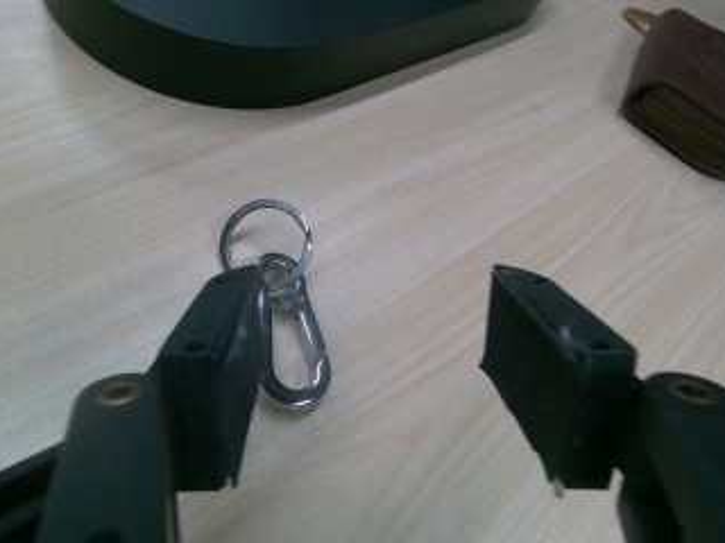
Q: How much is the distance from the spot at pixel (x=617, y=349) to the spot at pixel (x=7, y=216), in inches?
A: The distance of the spot at pixel (x=617, y=349) from the spot at pixel (x=7, y=216) is about 6.3 inches.
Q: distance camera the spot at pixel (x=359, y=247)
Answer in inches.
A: In camera coordinates, the spot at pixel (x=359, y=247) has a depth of 6.9 inches.
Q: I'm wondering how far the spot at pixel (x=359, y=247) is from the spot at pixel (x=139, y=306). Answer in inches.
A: The distance from the spot at pixel (x=139, y=306) to the spot at pixel (x=359, y=247) is 3.0 inches.
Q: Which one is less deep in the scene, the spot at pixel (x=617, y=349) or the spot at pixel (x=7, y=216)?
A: Between the spot at pixel (x=617, y=349) and the spot at pixel (x=7, y=216), the one more in the foreground is the spot at pixel (x=617, y=349).
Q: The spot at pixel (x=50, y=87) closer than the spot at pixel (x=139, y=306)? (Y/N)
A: N
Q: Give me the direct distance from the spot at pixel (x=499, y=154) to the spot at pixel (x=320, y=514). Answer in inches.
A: The direct distance between the spot at pixel (x=499, y=154) and the spot at pixel (x=320, y=514) works out to 6.6 inches.
